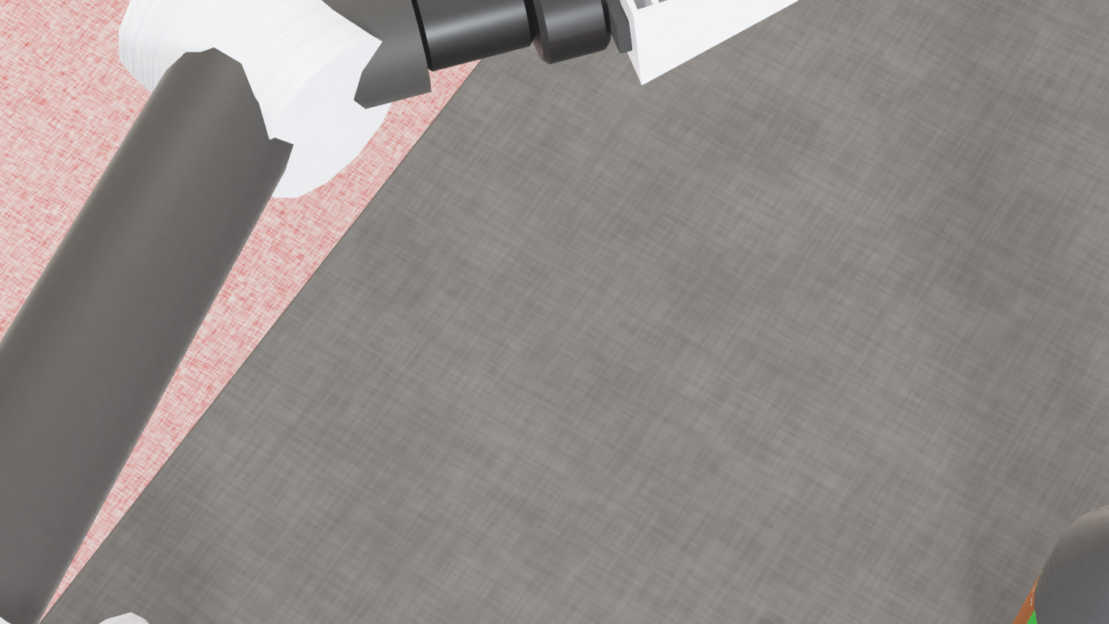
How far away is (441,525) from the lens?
1.19 metres

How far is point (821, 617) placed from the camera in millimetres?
1161

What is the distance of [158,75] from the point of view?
956mm

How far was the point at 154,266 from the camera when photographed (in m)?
0.87

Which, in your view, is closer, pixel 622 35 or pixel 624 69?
pixel 622 35

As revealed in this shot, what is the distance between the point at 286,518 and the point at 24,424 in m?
0.38

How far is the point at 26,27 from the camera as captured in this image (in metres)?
2.23

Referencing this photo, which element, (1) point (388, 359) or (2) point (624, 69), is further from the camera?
(2) point (624, 69)

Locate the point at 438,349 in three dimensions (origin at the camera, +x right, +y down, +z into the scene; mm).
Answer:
(-66, 21, 1235)

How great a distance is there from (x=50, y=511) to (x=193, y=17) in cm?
24.0

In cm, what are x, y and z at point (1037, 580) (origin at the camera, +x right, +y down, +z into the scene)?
(22.4, 12.5, 101.2)

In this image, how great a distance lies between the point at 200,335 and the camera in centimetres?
206.9

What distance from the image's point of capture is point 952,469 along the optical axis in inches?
47.27

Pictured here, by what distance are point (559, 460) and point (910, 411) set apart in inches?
7.80

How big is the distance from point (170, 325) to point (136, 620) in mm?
218

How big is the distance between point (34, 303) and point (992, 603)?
558mm

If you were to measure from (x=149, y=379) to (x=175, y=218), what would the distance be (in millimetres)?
69

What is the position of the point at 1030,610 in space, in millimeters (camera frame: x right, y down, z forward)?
(221, 139, 1014)

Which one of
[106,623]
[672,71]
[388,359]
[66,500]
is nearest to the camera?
[66,500]

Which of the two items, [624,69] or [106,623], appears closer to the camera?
[106,623]

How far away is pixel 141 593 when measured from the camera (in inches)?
45.93

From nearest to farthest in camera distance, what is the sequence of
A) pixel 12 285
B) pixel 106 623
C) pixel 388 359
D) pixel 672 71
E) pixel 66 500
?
pixel 66 500 < pixel 106 623 < pixel 388 359 < pixel 672 71 < pixel 12 285

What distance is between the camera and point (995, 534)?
118.3 cm
